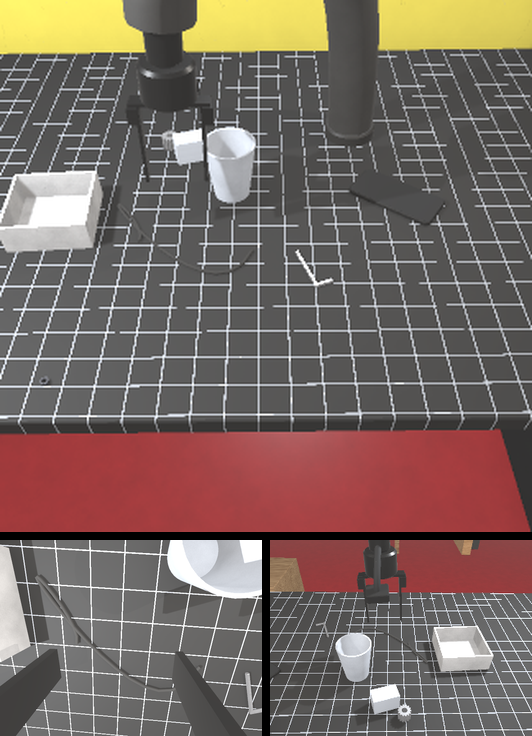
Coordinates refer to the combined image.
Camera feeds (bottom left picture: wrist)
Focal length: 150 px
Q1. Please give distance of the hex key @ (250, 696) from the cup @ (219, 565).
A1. 18.5 centimetres

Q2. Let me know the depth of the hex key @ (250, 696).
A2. 21.6 centimetres

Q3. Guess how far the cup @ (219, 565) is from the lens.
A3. 15.7 centimetres

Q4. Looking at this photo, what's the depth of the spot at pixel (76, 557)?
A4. 17.5 centimetres

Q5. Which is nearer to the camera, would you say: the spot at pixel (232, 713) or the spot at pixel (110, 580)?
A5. the spot at pixel (110, 580)

